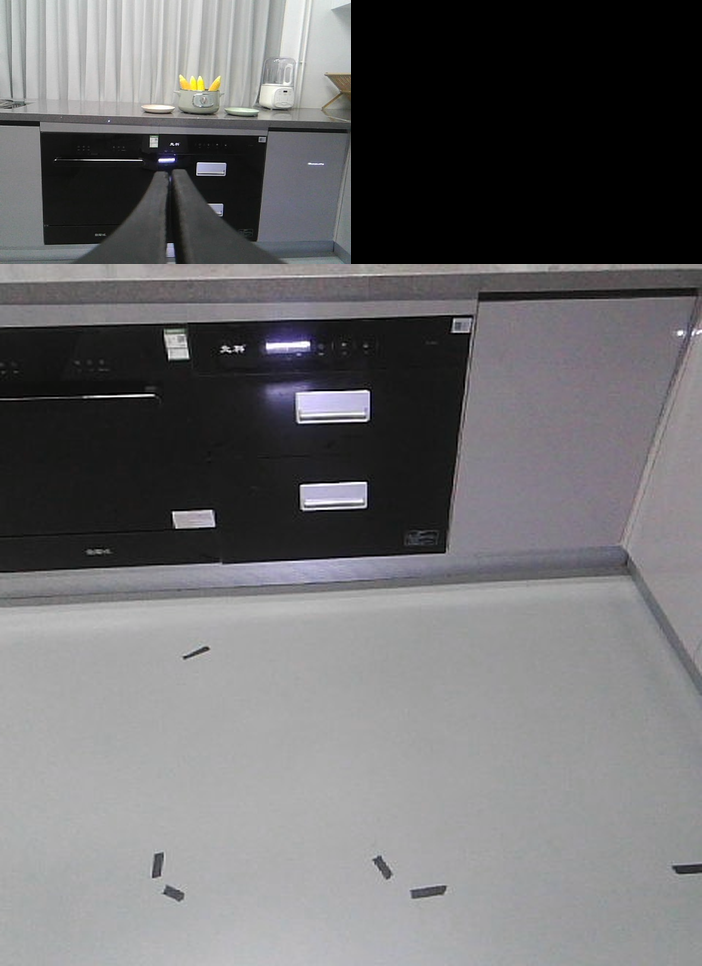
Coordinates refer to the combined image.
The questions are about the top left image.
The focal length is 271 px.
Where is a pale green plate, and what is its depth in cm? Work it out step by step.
Position in the image: (241, 111)
Endpoints: (225, 110), (257, 112)
Apparent size = √((257 − 225)² + (112 − 110)²) = 32 px
True size ≈ 18.1 cm
Distance = focal length × true size / apparent size = 271 × 18.1 / 32 = 153.3 cm
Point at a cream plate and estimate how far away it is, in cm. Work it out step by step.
Position in the image: (157, 108)
Endpoints: (142, 108), (174, 108)
Apparent size = 174 − 142 = 32 px
True size ≈ 18.1 cm
Distance = focal length × true size / apparent size = 271 × 18.1 / 32 = 153.3 cm
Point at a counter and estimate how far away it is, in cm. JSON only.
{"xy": [165, 117], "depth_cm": 139.0}
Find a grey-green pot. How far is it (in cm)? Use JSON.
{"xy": [198, 101], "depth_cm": 148.1}
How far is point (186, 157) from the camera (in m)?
1.450
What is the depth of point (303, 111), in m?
1.899
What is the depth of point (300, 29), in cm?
199.2
